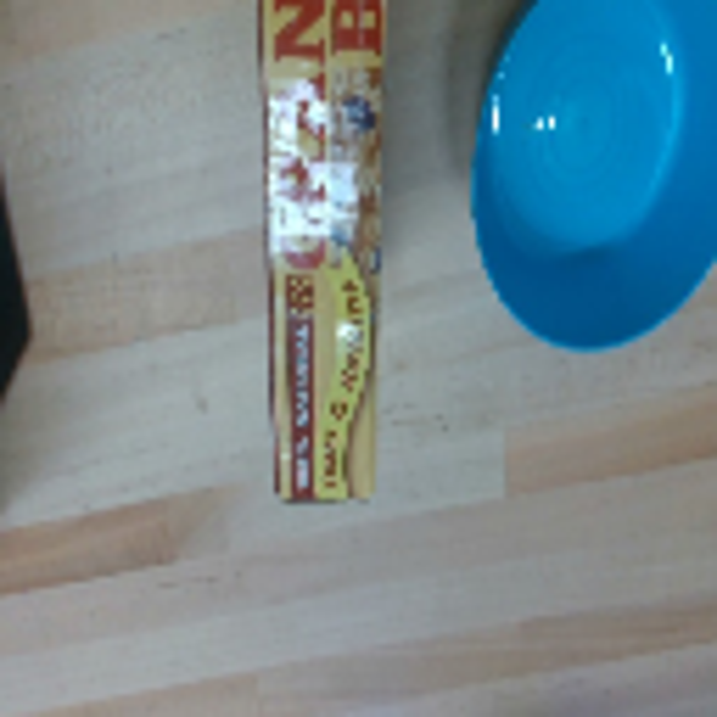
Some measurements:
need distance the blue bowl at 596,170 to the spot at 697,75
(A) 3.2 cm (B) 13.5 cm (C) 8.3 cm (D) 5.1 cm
(D) 5.1 cm
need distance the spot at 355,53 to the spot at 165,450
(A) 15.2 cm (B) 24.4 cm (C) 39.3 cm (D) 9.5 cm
(B) 24.4 cm
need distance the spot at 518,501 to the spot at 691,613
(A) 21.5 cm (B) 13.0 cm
(B) 13.0 cm
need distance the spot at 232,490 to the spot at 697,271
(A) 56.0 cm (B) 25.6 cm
(B) 25.6 cm
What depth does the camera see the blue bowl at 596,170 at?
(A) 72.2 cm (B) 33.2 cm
(B) 33.2 cm
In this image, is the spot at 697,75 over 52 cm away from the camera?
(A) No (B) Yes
(A) No
